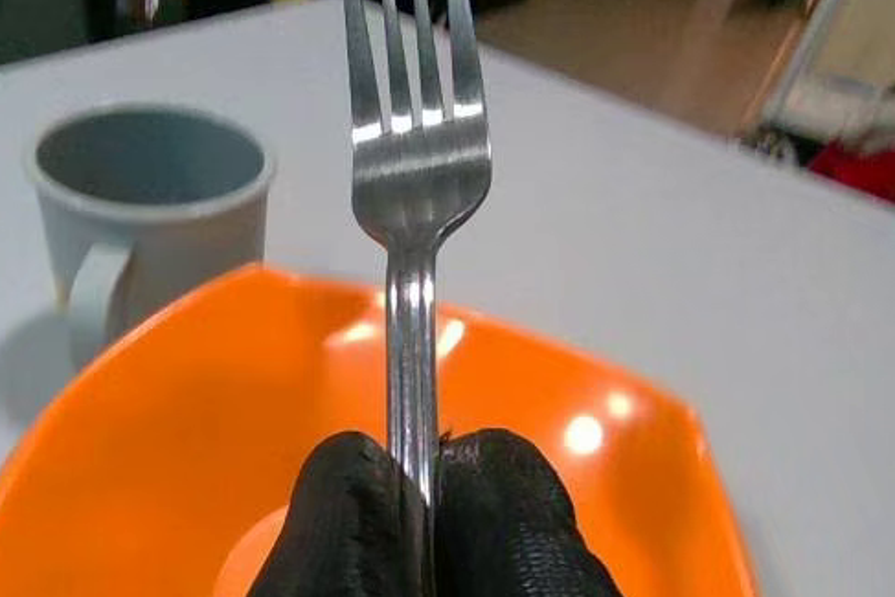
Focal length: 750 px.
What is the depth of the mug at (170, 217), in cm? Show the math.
Physical span: about 6.8 cm
Edges: (48, 247), (266, 194)
Apparent span = sqrt((266 - 48)^2 + (247 - 194)^2) = 224 px
Distance = focal length * physical span / apparent span = 750 * 6.8 / 224 = 22.8 cm
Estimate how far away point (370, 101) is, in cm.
12.7
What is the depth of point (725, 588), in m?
0.181
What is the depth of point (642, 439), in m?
0.217
